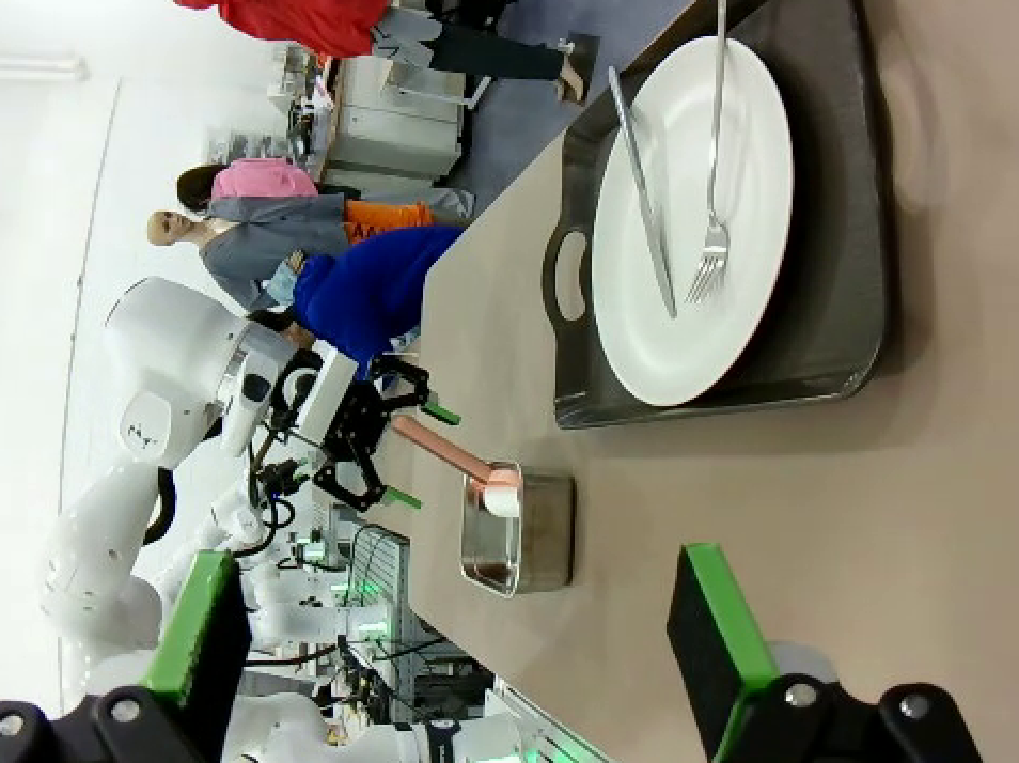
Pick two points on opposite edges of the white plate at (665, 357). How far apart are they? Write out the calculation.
Physical span ≈ 21.4 cm
Opposite edges: (662, 404), (713, 96)
Span in the image = √((713 − 662)² + (404 − 96)²) = 312 px
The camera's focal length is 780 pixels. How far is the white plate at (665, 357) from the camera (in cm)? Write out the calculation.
Depth = focal length × physical span ÷ span in the image = 780 × 21.4 ÷ 312 = 53.5 cm
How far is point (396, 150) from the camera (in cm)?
452.0
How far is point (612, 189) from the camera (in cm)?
62.7
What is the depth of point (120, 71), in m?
4.86
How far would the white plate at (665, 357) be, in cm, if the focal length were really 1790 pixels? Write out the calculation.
Depth = focal length × physical span ÷ span in the image = 1790 × 21.4 ÷ 312 = 122.8 cm
